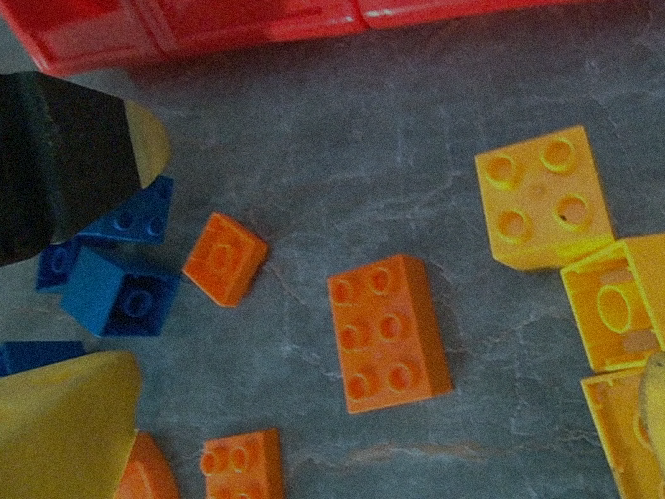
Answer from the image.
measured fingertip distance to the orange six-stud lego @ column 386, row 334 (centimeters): 7.4
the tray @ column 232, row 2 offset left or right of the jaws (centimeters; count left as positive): 7.0
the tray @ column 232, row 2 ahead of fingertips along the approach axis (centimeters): 16.4
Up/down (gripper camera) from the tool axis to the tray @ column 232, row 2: up
